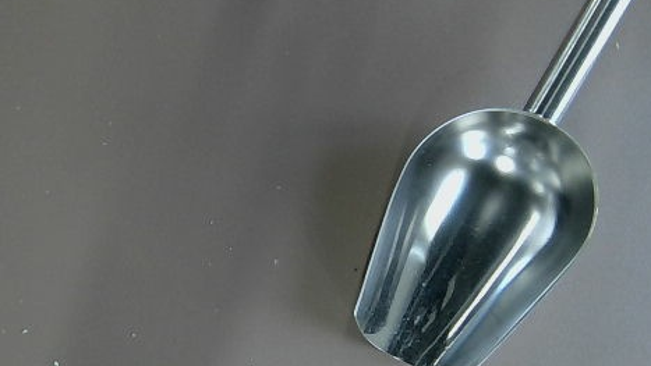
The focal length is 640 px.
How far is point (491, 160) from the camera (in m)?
0.331
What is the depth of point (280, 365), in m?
0.368
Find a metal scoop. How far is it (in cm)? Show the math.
Position in the image: (488, 217)
Edge pixels: (474, 111), (595, 217)
Size in the image = √((595 - 474)² + (217 - 111)²) = 161 px
Physical size ≈ 7.8 cm
Distance from the camera = focal length · physical size / size in the image = 640 · 7.8 / 161 = 31.0 cm
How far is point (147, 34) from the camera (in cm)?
37.5
